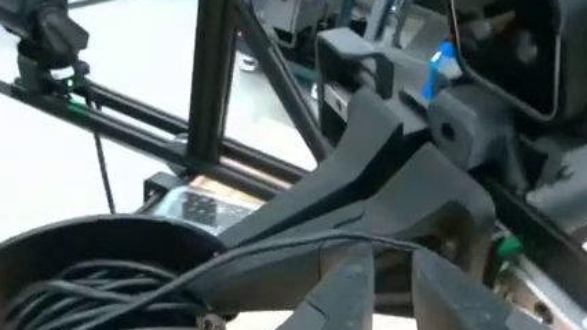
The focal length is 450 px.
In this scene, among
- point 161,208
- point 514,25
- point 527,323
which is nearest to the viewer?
point 527,323

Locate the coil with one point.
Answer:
[90,289]

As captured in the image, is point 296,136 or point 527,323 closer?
point 527,323

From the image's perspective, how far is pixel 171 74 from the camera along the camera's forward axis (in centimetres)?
239.0

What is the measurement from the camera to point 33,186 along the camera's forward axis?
1573 mm

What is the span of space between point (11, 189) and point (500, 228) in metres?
1.724

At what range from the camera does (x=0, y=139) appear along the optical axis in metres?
1.729

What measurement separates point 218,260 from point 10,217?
1576 mm

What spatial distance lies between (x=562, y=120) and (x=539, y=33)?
0.023 m

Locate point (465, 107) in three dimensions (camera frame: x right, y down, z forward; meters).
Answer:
(0.048, -0.016, 0.120)

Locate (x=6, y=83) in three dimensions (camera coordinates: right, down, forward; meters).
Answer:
(-1.169, -0.332, 2.015)

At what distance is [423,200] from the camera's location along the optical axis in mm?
108

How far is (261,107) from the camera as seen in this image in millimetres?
2300

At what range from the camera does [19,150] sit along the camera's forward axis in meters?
1.702

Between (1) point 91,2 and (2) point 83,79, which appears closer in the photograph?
(2) point 83,79

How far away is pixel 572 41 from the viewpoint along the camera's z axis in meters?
0.094

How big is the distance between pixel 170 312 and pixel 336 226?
45 mm

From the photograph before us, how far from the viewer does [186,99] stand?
2.231m
